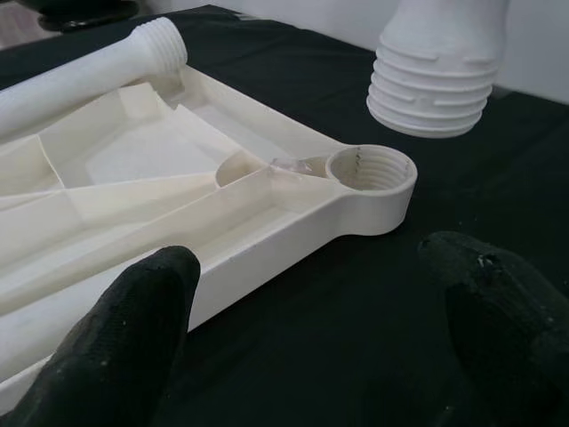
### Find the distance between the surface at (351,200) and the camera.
Depth: 20.0 centimetres.

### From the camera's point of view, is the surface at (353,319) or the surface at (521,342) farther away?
Looks like the surface at (353,319).

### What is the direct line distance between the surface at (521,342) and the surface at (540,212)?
About 21.0 centimetres.

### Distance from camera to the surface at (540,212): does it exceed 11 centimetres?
yes

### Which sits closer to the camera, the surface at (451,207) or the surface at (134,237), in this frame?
The closer one is the surface at (134,237).

